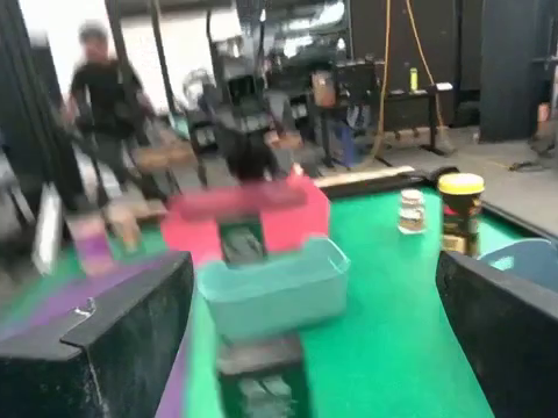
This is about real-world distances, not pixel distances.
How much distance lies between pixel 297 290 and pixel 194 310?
147mm

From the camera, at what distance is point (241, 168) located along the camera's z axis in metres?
0.72

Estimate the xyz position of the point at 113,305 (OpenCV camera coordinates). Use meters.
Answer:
(-0.031, 0.018, 0.072)

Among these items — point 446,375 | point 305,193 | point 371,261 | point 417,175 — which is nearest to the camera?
point 446,375

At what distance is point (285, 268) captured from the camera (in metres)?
0.47

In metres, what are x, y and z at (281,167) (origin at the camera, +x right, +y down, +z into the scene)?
(0.006, -0.081, 0.738)

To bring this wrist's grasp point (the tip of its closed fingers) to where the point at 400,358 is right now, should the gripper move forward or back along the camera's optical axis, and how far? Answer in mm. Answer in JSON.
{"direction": "forward", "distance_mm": 228}

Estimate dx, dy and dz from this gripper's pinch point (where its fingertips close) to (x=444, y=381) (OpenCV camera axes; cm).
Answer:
(12.2, 12.4, 19.6)

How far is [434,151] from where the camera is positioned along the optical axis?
421.9 centimetres

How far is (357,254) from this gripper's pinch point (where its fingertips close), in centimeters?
44.3

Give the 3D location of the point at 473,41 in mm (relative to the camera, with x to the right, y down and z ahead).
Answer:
(2071, -1787, 3917)

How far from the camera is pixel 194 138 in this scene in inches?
21.86

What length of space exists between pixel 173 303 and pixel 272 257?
48.6 centimetres

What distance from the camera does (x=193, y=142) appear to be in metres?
0.56

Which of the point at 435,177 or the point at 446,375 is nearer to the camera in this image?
the point at 446,375

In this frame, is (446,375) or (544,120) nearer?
(446,375)

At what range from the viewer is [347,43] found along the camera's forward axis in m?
3.70

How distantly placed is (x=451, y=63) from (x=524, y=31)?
721 millimetres

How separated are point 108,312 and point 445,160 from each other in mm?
4204

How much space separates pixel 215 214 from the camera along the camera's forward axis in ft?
2.37

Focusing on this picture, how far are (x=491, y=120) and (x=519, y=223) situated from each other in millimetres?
4198

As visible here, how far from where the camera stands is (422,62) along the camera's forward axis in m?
3.96

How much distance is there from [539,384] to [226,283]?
40.4cm

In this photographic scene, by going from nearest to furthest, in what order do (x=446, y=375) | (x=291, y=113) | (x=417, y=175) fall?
(x=446, y=375), (x=291, y=113), (x=417, y=175)

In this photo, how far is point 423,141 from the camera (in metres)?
4.26

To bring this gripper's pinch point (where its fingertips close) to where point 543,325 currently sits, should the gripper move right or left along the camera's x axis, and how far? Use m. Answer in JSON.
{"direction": "right", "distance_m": 0.038}

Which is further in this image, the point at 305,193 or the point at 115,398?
the point at 305,193
